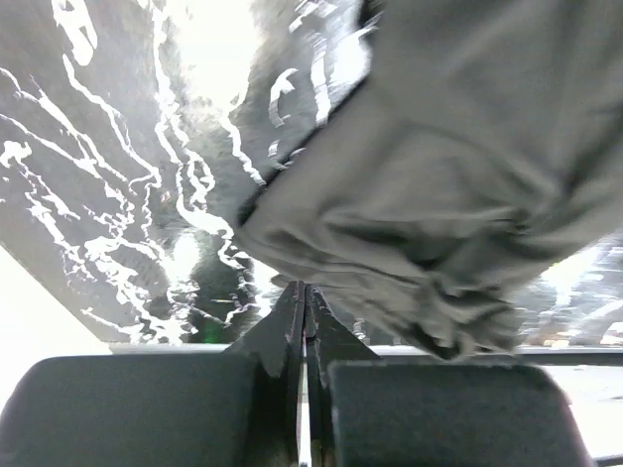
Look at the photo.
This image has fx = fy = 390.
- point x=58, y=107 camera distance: 179 millimeters
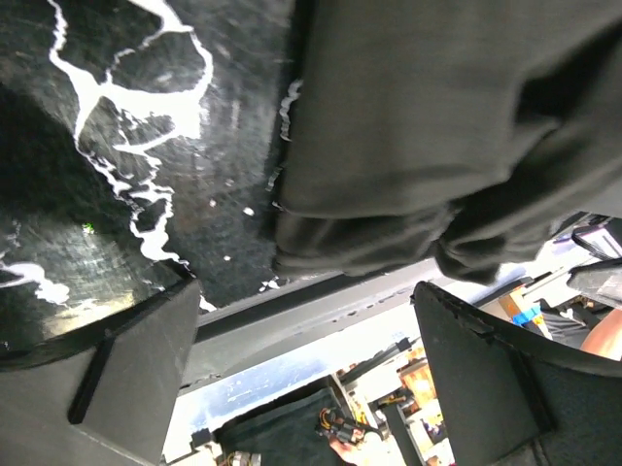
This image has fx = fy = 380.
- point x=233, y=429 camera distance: 924 millimeters
